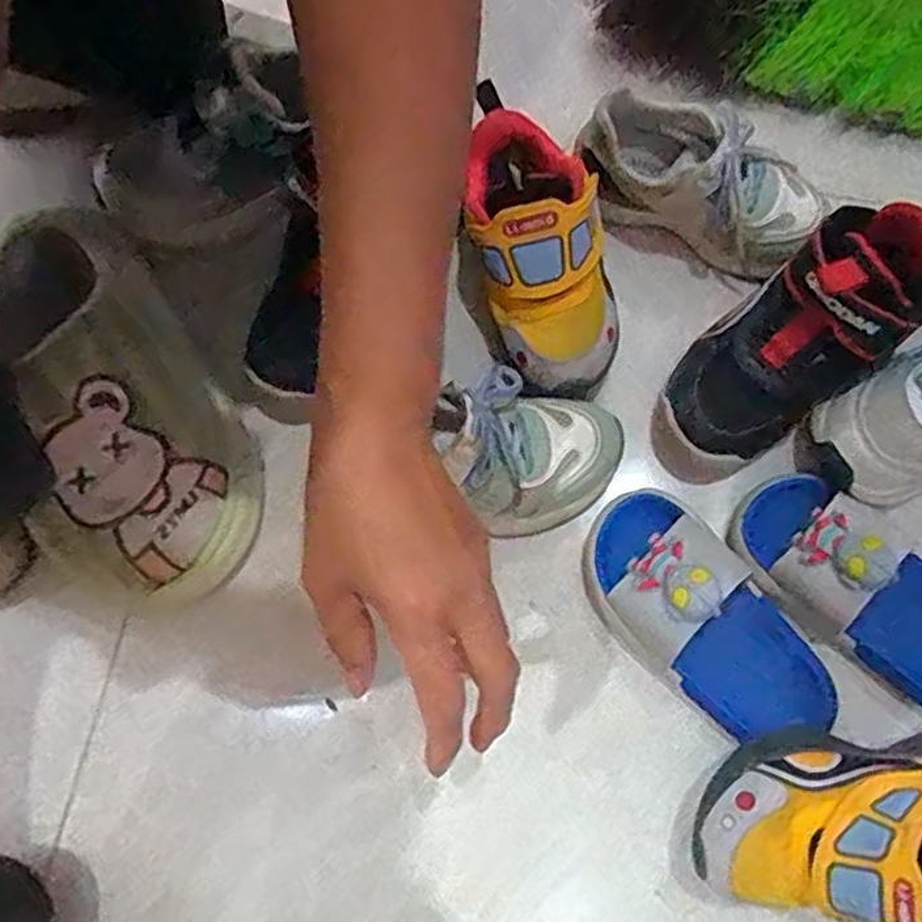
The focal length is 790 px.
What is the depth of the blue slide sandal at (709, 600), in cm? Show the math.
Opposite edges: (611, 500), (827, 729)
Real span across the line of sight ~ 17.9 cm
Span in pixels = sqrt((827 - 611)**2 + (729 - 500)**2) = 315 px
Depth = focal length * real span / span in pixels = 790 * 17.9 / 315 = 44.9 cm
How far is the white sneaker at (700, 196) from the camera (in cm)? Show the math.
Opposite edges: (583, 127), (814, 228)
Real span across the line of sight ~ 16.3 cm
Span in pixels = sqrt((814 - 583)**2 + (228 - 127)**2) = 252 px
Depth = focal length * real span / span in pixels = 790 * 16.3 / 252 = 51.1 cm
